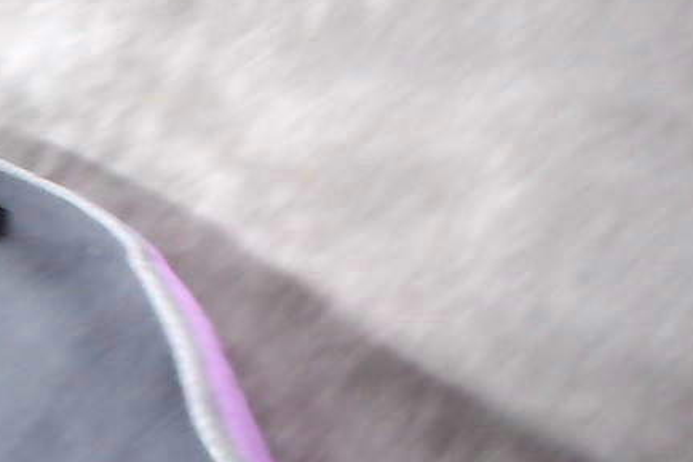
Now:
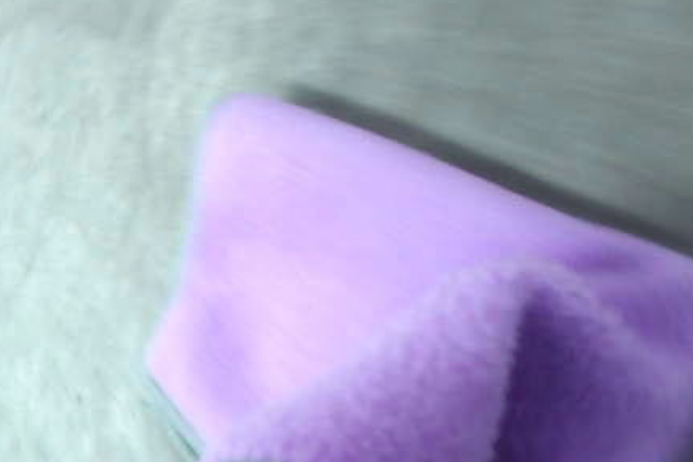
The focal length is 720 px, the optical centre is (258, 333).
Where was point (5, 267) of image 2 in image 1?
out of view
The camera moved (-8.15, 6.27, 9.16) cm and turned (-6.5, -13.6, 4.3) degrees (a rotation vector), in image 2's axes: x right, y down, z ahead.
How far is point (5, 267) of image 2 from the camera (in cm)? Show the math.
Match in image 1: out of view, so can't triangulate
Depth ≈ 44.4 cm
